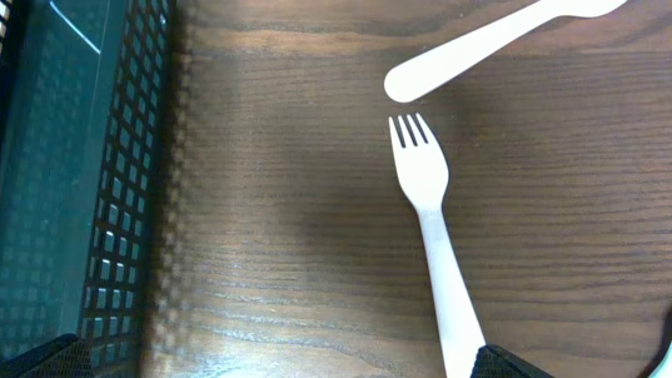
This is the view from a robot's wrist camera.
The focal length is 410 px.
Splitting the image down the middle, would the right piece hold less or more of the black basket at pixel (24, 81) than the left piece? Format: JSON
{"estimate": "less"}
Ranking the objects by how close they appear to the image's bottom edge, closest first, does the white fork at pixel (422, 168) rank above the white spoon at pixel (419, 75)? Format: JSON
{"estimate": "yes"}
